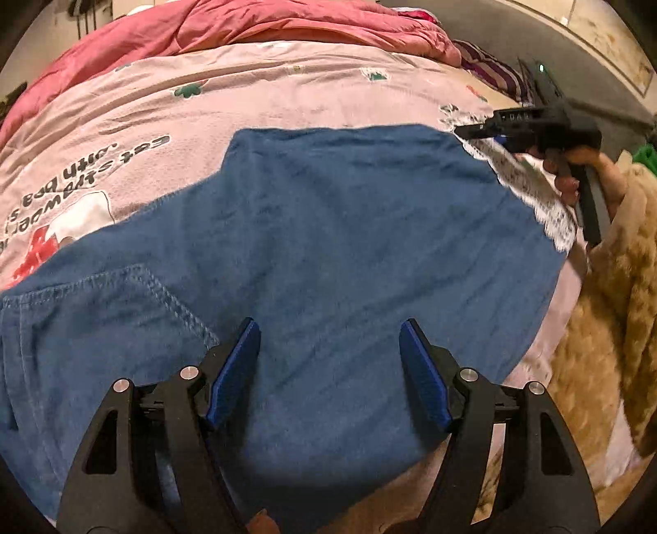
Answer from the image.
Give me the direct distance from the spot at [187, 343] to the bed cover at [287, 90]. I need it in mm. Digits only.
301
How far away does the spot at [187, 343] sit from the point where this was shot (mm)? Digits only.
91
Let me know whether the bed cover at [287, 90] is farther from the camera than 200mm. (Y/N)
Y
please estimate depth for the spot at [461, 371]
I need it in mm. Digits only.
70
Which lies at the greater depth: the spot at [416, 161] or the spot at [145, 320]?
spot at [416, 161]
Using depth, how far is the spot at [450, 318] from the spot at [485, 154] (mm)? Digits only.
229
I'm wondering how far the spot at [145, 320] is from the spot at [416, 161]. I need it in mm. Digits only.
222
